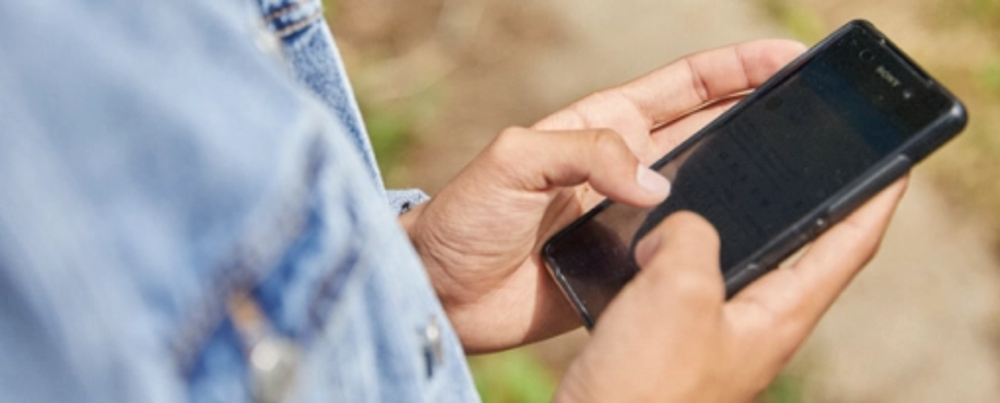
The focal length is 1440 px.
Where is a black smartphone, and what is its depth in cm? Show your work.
Pixel: (775, 166)
Opposite edges: (558, 284), (932, 79)
Size in the image = sqrt((932 - 558)^2 + (284 - 79)^2) = 426 px
Physical size: about 13.2 cm
Distance from the camera = focal length * physical size / size in the image = 1440 * 13.2 / 426 = 44.6 cm
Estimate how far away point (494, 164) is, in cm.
44.5
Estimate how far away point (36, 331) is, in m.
0.278
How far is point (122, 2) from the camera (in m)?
0.283
